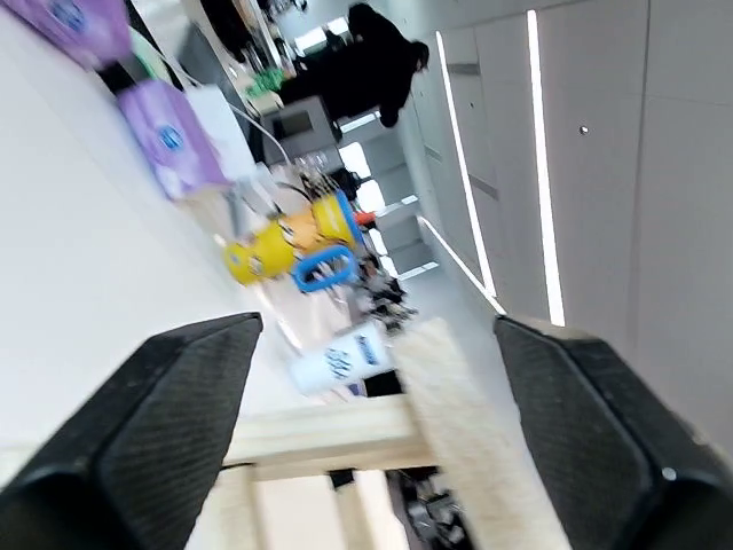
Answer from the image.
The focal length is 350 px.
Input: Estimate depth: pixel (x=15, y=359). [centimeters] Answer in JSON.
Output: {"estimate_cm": 20.0}
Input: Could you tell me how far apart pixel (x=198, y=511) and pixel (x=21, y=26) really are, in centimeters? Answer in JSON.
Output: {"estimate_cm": 45.5}
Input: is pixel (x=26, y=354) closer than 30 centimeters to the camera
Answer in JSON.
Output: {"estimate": true}
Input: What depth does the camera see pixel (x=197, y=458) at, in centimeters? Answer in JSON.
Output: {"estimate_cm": 6.6}
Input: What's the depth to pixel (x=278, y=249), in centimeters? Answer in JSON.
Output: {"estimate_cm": 52.6}
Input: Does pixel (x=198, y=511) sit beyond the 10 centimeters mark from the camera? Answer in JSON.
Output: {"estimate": false}
